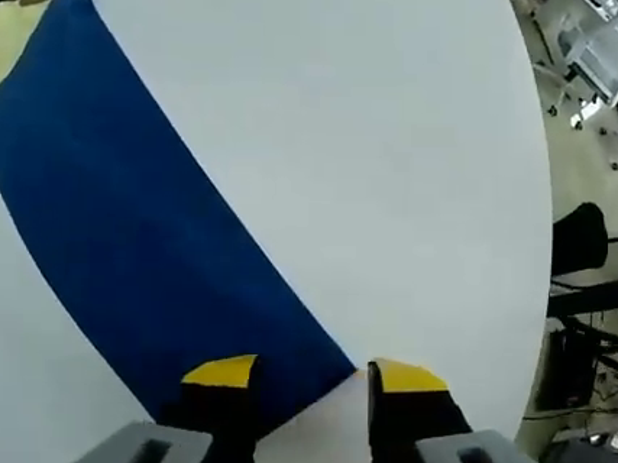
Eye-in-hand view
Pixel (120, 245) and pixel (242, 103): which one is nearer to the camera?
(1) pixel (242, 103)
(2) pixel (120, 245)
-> 2
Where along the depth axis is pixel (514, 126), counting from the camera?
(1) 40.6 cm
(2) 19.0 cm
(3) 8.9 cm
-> 2
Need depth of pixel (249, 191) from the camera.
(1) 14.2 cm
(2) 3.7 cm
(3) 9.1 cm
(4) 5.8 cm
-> 1
